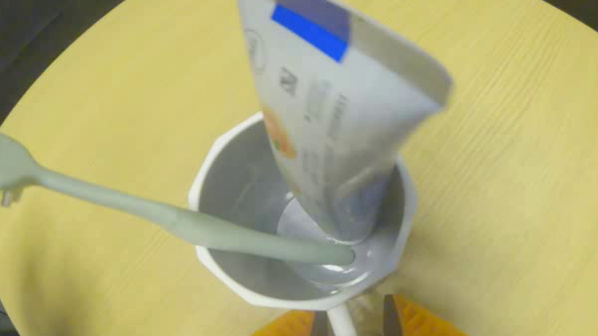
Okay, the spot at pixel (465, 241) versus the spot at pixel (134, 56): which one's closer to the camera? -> the spot at pixel (465, 241)
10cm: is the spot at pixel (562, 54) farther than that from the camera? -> yep
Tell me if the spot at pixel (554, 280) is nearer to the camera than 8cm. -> nope
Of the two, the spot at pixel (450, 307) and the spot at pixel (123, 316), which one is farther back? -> the spot at pixel (123, 316)
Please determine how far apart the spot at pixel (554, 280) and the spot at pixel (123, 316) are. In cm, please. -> 32cm
